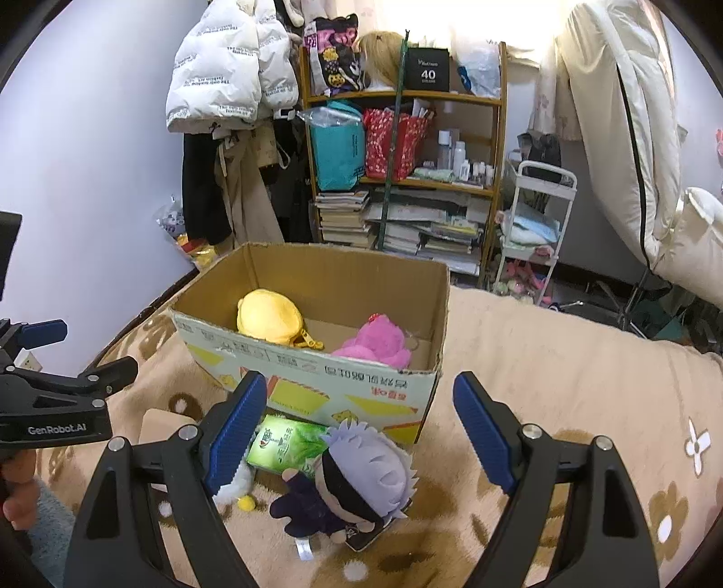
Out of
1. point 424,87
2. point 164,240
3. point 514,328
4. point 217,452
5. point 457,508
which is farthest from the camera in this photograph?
point 164,240

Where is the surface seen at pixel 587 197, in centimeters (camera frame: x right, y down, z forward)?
(99.1, -44.8, 85.4)

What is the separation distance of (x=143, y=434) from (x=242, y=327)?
161mm

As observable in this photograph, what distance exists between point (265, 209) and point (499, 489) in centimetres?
110.3

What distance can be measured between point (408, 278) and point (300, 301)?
14.4cm

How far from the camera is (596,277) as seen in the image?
101.2cm

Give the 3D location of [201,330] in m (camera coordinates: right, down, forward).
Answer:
(-0.133, 0.025, 0.207)

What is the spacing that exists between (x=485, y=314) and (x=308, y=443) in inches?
11.65

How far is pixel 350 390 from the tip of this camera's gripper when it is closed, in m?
0.069

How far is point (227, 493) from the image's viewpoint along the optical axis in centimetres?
17.8

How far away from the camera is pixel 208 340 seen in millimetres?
214

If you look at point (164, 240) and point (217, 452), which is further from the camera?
point (164, 240)

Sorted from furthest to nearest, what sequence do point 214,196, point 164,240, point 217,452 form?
point 164,240 → point 214,196 → point 217,452

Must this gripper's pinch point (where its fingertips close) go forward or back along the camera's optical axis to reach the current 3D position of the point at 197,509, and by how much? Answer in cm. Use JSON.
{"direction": "back", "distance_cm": 8.8}

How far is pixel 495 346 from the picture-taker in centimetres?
32.4

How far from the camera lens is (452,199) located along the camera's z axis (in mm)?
949

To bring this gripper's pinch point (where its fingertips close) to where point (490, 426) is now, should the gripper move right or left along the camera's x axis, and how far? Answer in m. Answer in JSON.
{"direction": "right", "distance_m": 0.040}

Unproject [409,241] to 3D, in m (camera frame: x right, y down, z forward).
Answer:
(0.191, -0.226, 1.049)

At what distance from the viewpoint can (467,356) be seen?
316mm

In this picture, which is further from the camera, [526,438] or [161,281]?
[161,281]

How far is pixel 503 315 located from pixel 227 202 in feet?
3.334

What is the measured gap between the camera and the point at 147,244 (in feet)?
3.020

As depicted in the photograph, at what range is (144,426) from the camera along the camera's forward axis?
0.182m

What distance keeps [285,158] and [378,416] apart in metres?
1.115

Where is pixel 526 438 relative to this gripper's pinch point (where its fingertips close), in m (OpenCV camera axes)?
(0.048, 0.004, -0.064)

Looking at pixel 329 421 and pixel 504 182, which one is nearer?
pixel 329 421

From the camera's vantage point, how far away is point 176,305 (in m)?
0.229
